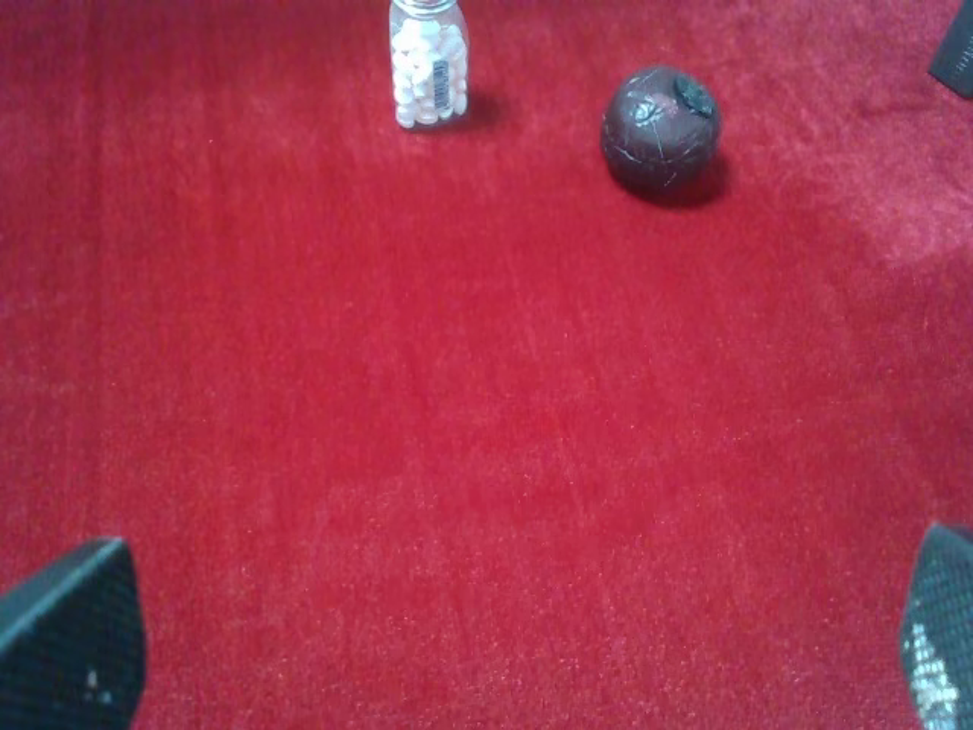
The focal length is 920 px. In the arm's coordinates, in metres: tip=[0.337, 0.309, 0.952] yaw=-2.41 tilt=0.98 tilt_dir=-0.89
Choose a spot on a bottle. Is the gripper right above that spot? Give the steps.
Bottle: pixel (427, 69)
Where the gripper would land: below the picture
Error right in the picture ≈ -0.021 m
Error up in the picture ≈ 0.342 m
Picture right, in the arm's axes = (cos(yaw), sin(yaw)) = (cos(-2.41), sin(-2.41)) = (-0.744, -0.668)
Picture up, in the arm's axes = (-sin(yaw), cos(yaw)) = (0.668, -0.744)
Move = error right × picture right + error up × picture up = -0.021 × (-0.744, -0.668) + 0.342 × (0.668, -0.744) = (0.244, -0.240) m
Goal = tip + move = (0.337, 0.309) + (0.244, -0.240) = (0.581, 0.069) m
Length of the move = √(0.244² + (-0.240)²) = 0.342 m
Lined up (within 0.02 m)? 0.342 ≥ 0.02, so no
